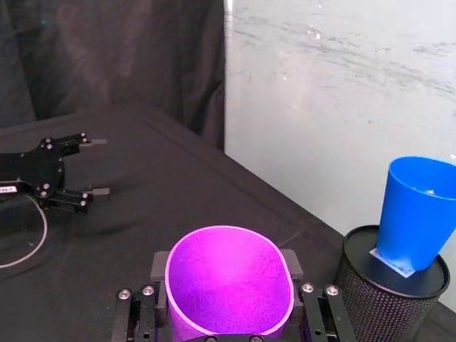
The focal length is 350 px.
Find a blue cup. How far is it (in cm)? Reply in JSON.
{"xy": [418, 214], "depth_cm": 24.9}
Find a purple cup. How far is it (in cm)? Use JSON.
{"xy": [228, 280], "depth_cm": 16.6}
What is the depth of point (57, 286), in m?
0.39
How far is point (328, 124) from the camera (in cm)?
76.5
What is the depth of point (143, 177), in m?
0.58
